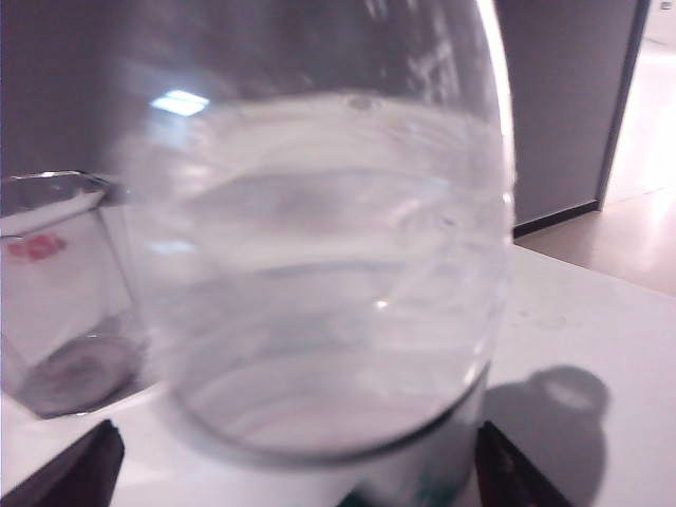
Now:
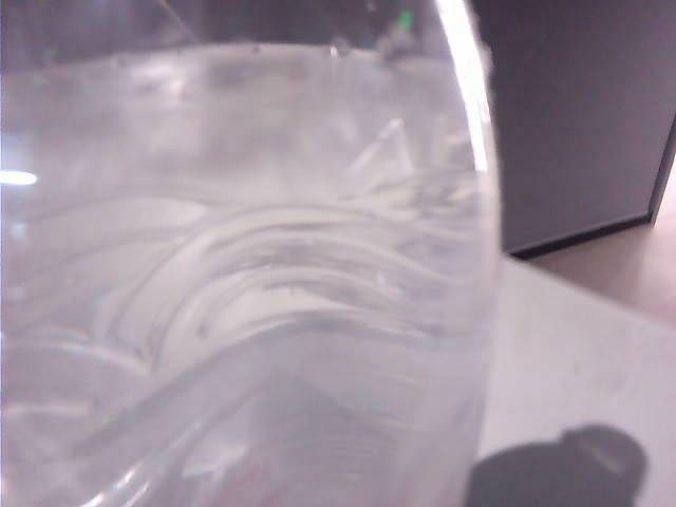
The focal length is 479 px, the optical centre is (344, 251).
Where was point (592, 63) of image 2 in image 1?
[537, 57]
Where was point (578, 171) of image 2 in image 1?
[529, 161]
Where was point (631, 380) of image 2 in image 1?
[585, 325]
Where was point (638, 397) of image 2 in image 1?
[593, 339]
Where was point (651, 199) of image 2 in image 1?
[597, 189]
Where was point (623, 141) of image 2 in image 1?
[569, 131]
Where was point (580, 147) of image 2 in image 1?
[530, 138]
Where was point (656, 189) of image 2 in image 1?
[602, 176]
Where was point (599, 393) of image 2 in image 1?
[558, 338]
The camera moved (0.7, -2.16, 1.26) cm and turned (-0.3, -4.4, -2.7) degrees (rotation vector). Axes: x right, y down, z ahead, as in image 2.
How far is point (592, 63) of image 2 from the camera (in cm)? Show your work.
Same point in image 1: (537, 57)
Lens distortion: small
Without the rotation = (537, 57) rotated by (0.3, 4.4, 2.7) degrees = (591, 58)
Shift in y = 58 - 63 = -5 px, too small to triangulate
Depth ~ 151.0 cm
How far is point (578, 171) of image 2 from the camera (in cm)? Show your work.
Same point in image 1: (529, 161)
Lens distortion: small
Without the rotation = (529, 161) rotated by (0.3, 4.4, 2.7) degrees = (577, 165)
Shift in y = 165 - 171 = -6 px, too small to triangulate
Depth ~ 169.2 cm
